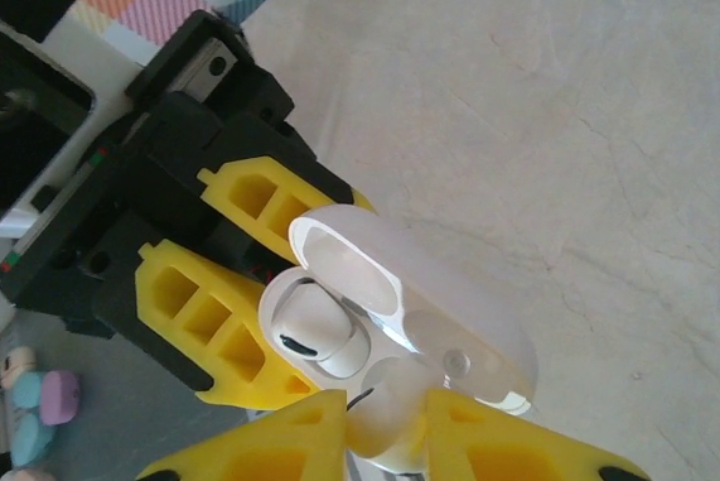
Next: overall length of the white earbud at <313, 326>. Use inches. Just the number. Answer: 0.9
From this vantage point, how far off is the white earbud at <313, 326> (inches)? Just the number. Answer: 4.1
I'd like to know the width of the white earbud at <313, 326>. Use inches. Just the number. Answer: 0.5
